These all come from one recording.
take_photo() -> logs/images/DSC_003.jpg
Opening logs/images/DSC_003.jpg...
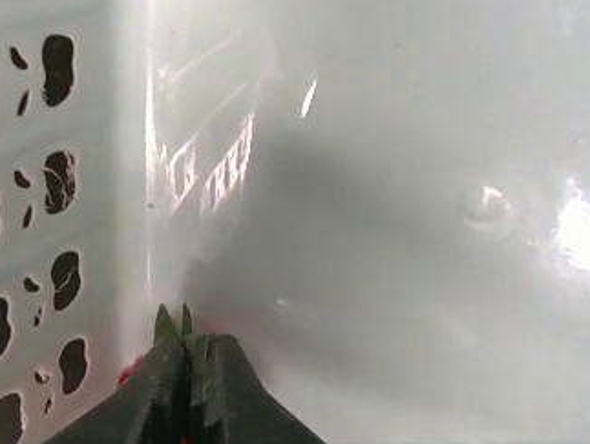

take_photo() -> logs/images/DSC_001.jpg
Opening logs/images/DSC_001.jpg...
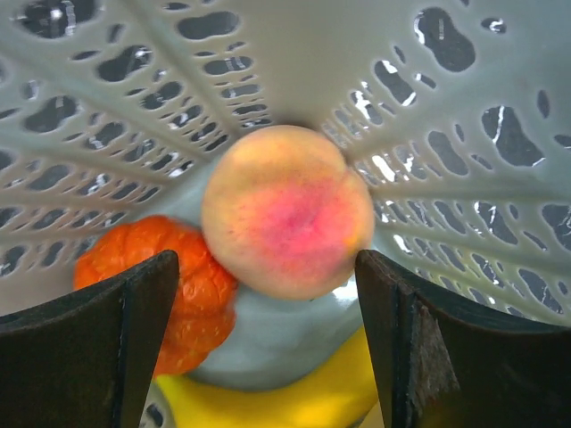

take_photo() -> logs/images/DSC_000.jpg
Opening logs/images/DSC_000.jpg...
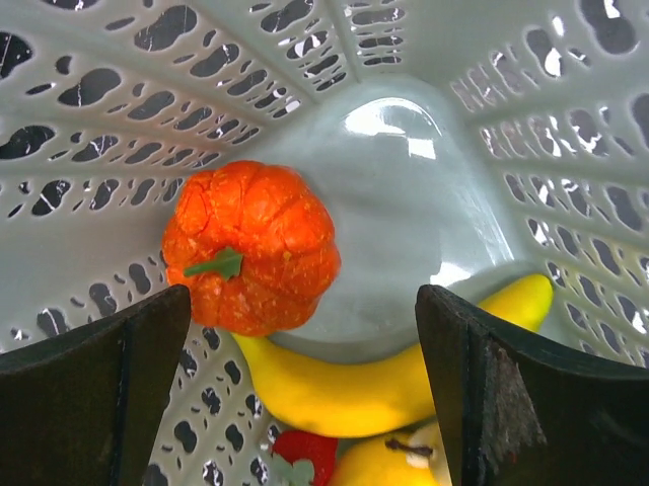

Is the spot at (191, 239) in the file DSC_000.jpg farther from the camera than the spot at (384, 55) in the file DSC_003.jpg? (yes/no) Yes
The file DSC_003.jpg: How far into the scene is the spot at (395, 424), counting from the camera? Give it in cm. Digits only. 16.4
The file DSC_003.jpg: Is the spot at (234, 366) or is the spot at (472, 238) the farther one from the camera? spot at (472, 238)
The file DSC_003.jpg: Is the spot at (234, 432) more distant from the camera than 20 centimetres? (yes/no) No
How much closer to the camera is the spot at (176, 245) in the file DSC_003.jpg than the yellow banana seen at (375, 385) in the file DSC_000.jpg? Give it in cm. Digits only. 2.9
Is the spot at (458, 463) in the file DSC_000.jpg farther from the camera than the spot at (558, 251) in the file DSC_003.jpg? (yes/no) No
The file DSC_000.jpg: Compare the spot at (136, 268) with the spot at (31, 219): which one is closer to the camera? spot at (31, 219)
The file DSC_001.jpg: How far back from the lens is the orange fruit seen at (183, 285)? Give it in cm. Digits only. 15.4
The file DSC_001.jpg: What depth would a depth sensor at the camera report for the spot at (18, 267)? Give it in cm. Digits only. 15.0
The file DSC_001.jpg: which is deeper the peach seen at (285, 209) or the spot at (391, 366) peach seen at (285, 209)
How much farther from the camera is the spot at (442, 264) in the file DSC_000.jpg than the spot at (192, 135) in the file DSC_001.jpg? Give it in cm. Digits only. 5.9
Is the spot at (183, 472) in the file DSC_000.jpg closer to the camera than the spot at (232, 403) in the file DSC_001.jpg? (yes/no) Yes
